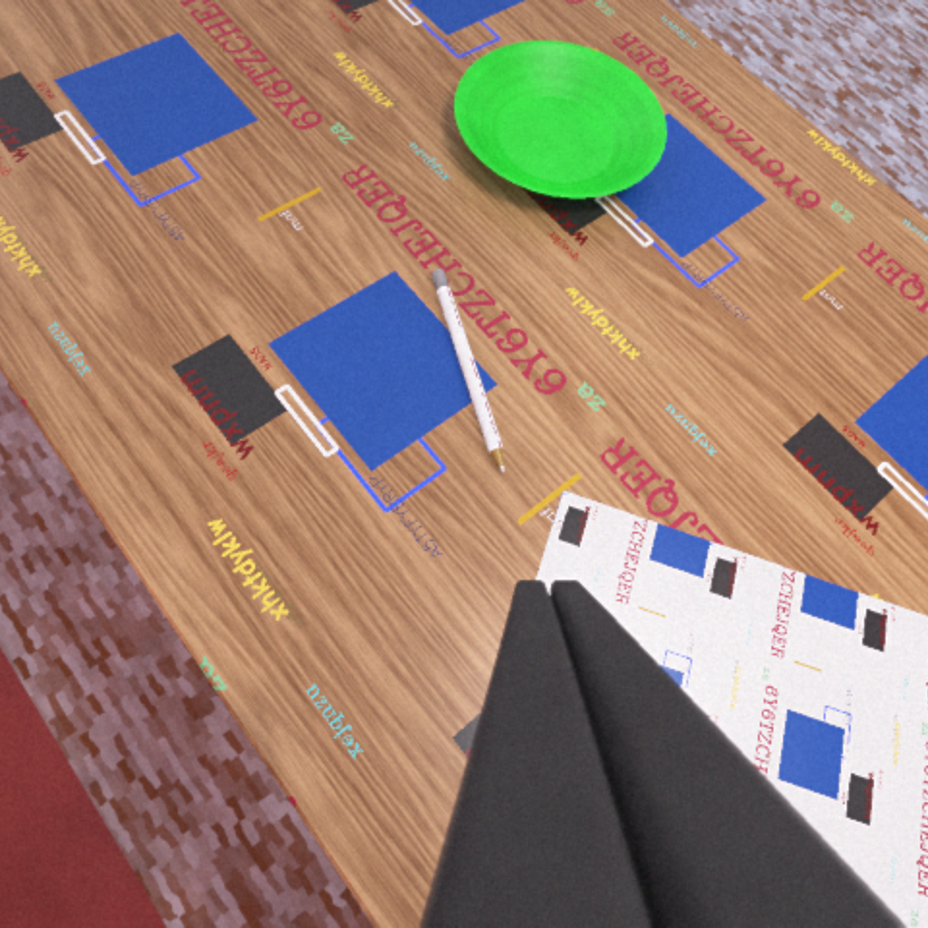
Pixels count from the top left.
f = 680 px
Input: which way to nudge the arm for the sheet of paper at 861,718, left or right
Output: right
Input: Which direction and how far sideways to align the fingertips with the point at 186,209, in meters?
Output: left 0.199 meters
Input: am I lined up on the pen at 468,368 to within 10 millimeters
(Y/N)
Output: N
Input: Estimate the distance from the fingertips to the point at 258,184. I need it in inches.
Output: 16.2 inches
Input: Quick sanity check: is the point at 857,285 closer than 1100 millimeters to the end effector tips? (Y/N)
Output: Y
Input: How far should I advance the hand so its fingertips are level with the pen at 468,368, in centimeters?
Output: 28.3 centimeters
